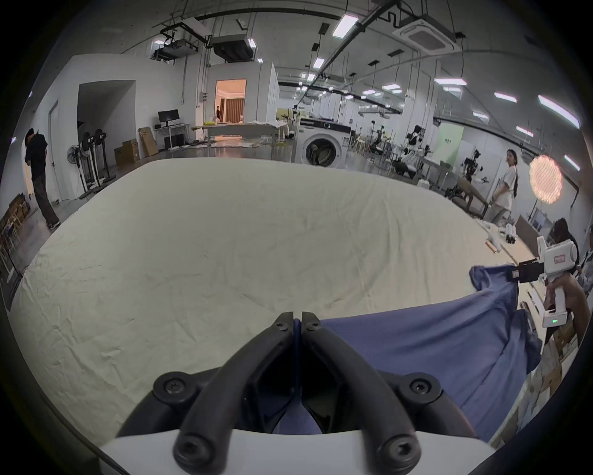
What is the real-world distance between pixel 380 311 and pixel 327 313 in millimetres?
84

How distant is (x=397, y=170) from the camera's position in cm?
407.0

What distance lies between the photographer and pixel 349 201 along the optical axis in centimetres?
52.4

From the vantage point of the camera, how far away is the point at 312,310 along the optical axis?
0.732 feet

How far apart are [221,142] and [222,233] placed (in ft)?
20.77

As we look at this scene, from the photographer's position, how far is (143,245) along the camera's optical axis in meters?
0.26

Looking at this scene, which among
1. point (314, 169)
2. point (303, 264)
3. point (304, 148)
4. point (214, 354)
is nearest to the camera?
point (214, 354)

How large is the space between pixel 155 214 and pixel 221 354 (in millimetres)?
384

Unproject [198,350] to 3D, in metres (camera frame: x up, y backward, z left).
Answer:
(-0.129, -0.154, 0.113)

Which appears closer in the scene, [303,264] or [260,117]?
[303,264]

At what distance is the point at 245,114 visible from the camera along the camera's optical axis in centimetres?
509.3

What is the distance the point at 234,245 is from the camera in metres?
0.30

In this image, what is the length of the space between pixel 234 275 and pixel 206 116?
720.1 cm

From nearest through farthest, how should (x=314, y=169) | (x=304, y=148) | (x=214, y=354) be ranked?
(x=214, y=354)
(x=314, y=169)
(x=304, y=148)

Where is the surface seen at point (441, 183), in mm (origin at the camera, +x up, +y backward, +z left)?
(1729, -4118, -4550)

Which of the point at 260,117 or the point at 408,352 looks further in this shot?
the point at 260,117

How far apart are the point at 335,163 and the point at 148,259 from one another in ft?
6.61

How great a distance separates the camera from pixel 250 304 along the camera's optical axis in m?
0.22

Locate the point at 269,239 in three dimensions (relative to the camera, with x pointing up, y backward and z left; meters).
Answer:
(-0.003, -0.328, 0.051)

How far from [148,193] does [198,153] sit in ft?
13.73

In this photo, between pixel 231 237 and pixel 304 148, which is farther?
pixel 304 148

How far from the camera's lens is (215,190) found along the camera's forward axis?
477 millimetres

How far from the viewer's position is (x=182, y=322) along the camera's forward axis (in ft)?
0.57
